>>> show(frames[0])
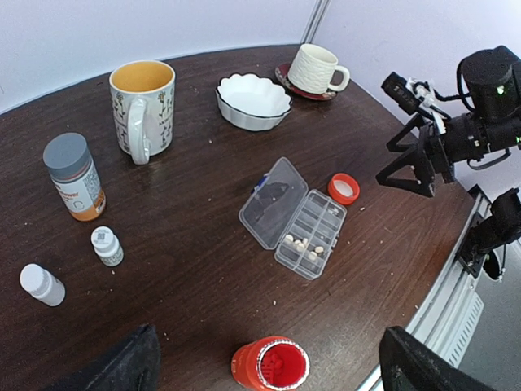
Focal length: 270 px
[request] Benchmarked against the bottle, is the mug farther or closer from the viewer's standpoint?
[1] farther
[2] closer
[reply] [1]
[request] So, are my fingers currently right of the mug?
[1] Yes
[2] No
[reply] [1]
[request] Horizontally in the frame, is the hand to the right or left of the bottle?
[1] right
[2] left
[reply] [1]
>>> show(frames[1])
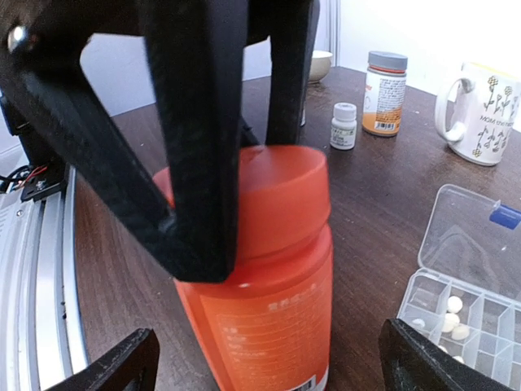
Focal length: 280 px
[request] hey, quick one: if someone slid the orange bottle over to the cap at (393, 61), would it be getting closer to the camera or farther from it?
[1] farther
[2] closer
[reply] [1]
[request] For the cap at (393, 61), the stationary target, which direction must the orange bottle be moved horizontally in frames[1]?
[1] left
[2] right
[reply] [2]
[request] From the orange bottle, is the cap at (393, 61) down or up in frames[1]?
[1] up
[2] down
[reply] [1]
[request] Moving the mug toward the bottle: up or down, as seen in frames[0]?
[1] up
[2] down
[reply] [2]
